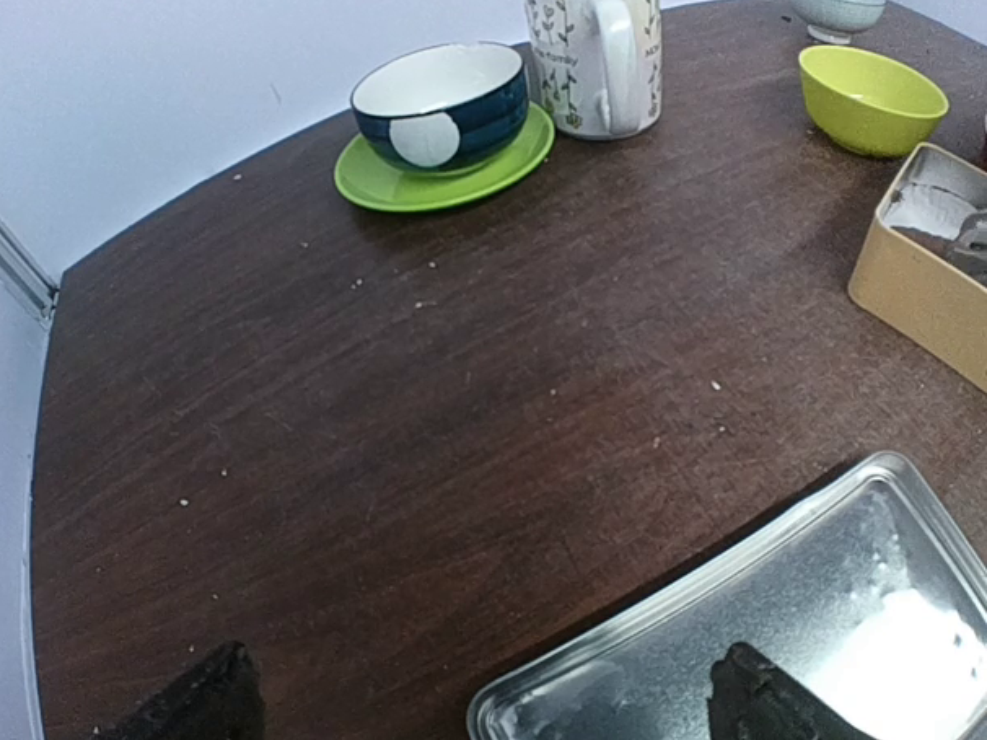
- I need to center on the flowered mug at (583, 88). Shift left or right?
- Right
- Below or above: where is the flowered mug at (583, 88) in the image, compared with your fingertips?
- Above
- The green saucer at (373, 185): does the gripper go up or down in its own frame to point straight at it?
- Up
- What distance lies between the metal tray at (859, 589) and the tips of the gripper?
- 0.154 meters
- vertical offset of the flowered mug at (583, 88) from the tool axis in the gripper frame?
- Up 0.138 meters
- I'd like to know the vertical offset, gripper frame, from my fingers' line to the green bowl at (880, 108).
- Up 0.148 meters
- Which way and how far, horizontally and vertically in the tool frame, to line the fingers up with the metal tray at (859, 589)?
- Right 0.137 meters and down 0.043 meters
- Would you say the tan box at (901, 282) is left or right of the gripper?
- Right
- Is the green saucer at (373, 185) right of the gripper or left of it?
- Left
